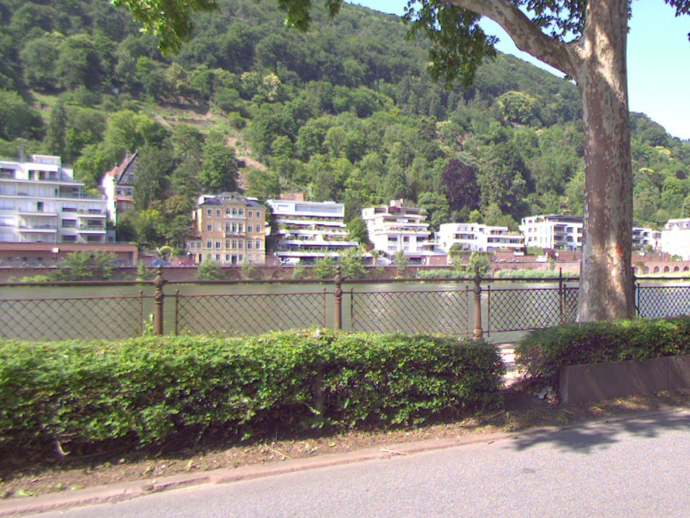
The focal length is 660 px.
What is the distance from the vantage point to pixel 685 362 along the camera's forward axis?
7293 millimetres

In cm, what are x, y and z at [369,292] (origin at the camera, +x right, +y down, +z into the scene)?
(42, 50, 1037)

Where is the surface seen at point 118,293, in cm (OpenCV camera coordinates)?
(-288, 43, 928)

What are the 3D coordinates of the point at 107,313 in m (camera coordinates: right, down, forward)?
(-3.04, 0.68, 9.33)

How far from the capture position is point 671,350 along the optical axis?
7237 millimetres

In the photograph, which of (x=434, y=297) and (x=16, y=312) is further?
(x=434, y=297)

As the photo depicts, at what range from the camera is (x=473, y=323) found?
11.0 m

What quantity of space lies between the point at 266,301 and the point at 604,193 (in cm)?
505

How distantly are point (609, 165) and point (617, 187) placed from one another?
344 mm

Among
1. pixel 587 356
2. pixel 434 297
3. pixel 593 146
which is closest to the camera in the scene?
pixel 587 356

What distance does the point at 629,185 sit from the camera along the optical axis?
29.9 ft

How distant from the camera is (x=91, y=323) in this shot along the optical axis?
908 centimetres

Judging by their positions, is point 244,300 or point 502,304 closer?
point 244,300

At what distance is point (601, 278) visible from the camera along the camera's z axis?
29.3 feet

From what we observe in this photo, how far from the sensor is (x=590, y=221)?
8.93 metres

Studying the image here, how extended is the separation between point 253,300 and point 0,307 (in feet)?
9.69

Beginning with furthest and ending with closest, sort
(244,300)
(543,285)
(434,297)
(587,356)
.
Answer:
(543,285), (434,297), (244,300), (587,356)

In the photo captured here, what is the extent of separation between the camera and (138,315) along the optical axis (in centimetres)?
954

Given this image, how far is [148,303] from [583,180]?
6282mm

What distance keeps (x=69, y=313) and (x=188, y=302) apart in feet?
4.56

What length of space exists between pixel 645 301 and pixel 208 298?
841 centimetres

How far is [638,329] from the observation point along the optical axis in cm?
709

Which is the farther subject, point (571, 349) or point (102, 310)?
point (102, 310)
